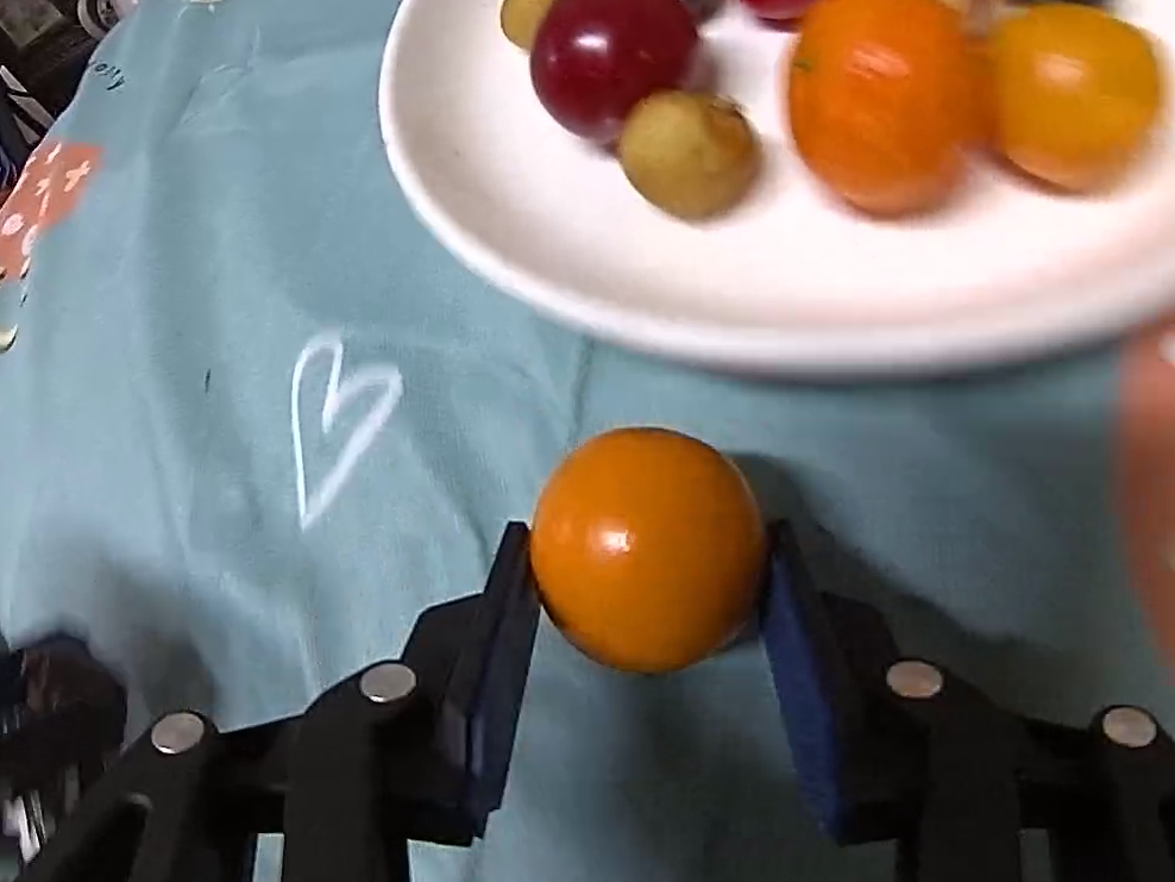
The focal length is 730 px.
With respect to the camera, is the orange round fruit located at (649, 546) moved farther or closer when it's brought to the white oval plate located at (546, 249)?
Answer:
farther
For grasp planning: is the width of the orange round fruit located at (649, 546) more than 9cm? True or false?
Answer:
False
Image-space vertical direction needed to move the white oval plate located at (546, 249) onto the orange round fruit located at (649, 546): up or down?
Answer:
down
